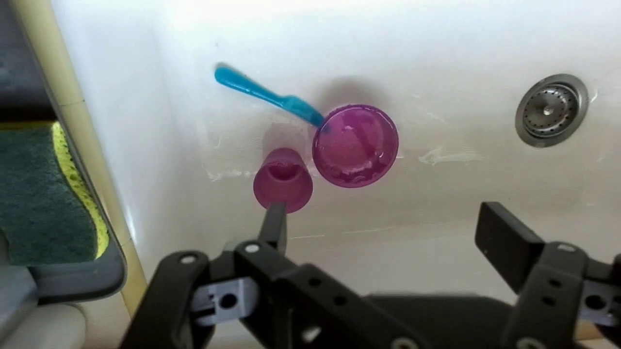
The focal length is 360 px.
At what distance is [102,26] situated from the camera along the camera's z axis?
1.091 ft

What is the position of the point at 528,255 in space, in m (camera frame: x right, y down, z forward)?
(0.075, 0.028, 0.125)

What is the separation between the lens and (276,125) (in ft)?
1.661

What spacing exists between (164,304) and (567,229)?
0.707 meters

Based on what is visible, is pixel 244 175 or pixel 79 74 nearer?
pixel 79 74

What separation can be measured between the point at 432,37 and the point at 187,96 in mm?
335

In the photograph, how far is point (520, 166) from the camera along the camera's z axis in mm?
568

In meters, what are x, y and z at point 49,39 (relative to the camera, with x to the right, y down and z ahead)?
(-0.213, -0.111, 0.288)

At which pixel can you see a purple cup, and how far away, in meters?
[283,182], 0.517 meters

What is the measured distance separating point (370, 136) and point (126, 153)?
31.3cm

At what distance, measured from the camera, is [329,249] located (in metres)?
0.571

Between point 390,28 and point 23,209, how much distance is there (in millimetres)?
435

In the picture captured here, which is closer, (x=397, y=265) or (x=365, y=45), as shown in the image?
(x=365, y=45)

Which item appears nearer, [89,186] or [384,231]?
[89,186]

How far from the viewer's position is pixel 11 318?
29.8cm

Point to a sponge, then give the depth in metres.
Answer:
[43, 194], 0.269 metres

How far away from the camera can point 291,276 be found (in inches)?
3.69

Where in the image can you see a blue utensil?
[257,92]

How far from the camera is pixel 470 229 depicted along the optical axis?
58.5 centimetres

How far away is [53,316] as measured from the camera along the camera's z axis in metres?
0.371

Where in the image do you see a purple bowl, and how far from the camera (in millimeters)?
(356, 145), 520 millimeters
